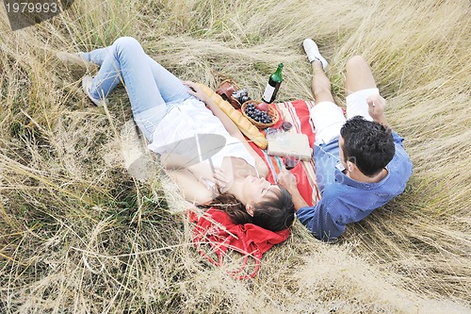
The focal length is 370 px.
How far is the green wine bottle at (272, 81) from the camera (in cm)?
350.4
